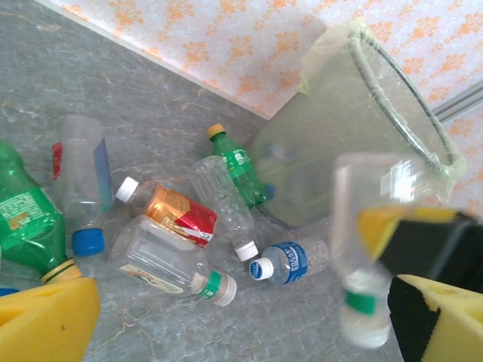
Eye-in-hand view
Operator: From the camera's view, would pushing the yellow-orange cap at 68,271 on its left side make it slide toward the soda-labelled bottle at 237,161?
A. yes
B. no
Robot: A
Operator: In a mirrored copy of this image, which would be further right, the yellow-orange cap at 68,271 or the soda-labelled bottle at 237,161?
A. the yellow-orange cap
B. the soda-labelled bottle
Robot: A
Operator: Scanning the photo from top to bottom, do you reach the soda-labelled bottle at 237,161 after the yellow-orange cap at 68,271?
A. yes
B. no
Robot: B
